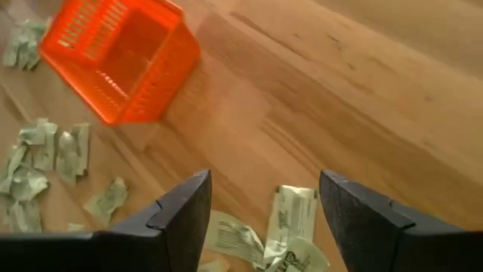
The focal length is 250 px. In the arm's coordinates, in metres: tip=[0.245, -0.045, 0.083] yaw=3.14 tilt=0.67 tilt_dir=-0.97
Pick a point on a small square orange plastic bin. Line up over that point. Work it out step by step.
Small square orange plastic bin: at (119, 47)
Where the gripper would land: (307, 179)
Offset right in the picture ≈ -0.213 m
Offset up in the picture ≈ 0.156 m
Picture right, in the arm's axes = (cos(yaw), sin(yaw)) = (cos(3.14), sin(3.14)) = (-1.000, 0.002)
Picture up, in the arm's axes = (-sin(yaw), cos(yaw)) = (-0.002, -1.000)
Move = offset right × picture right + offset up × picture up = -0.213 × (-1.000, 0.002) + 0.156 × (-0.002, -1.000) = (0.213, -0.156) m
New position = tip + move = (0.245, -0.045) + (0.213, -0.156) = (0.458, -0.201) m
Distance to move = √(0.213² + (-0.156)²) = 0.264 m
Lined up already (within 0.02 m)? 0.264 ≥ 0.02, so no
